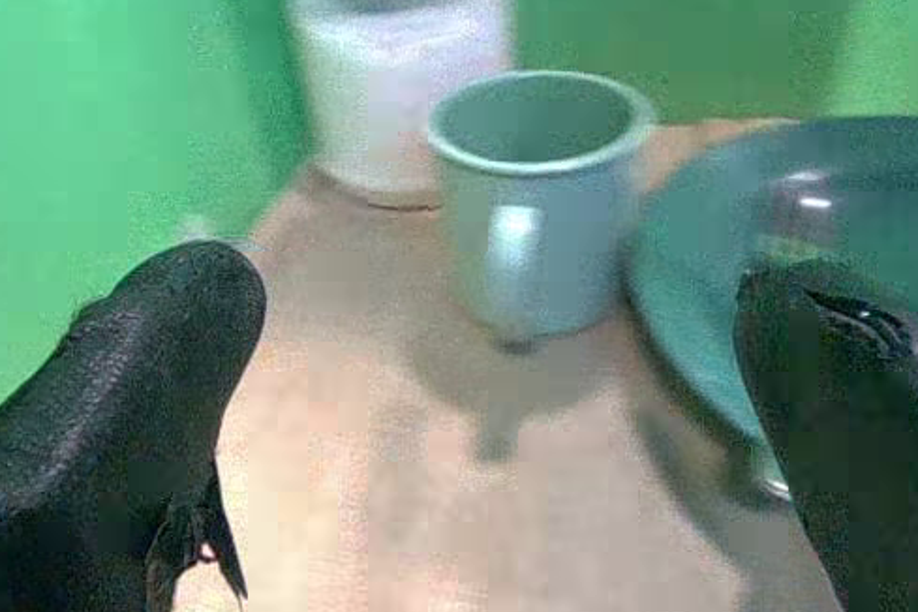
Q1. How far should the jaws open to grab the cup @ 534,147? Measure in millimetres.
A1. 69 mm

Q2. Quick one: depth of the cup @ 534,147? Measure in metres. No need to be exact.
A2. 0.32 m

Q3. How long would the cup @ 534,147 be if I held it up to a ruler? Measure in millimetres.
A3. 105 mm

